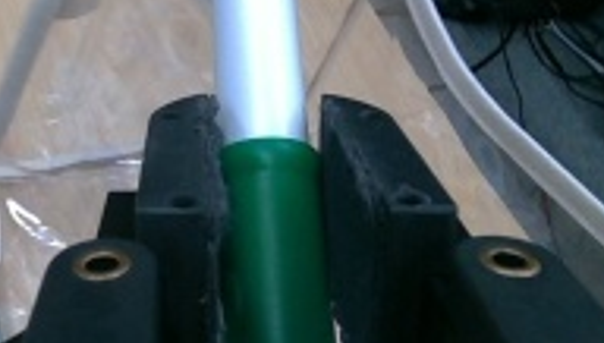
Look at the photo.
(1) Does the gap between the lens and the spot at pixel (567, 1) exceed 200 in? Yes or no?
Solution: No.
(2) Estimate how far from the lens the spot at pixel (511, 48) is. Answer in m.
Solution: 1.881 m.
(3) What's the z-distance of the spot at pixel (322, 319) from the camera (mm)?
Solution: 96 mm.
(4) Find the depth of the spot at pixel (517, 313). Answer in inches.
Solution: 2.6 in.
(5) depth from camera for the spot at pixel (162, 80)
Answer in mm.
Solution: 450 mm.
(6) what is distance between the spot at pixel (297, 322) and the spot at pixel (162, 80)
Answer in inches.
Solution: 14.8 in.
